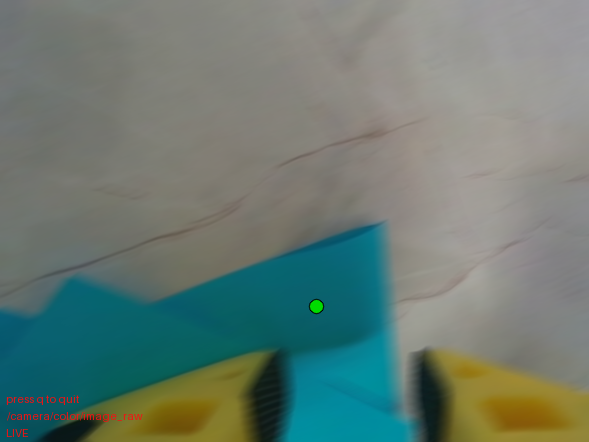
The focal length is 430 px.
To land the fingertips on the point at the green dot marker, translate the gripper 6mm left, 12mm up and 7mm forward.
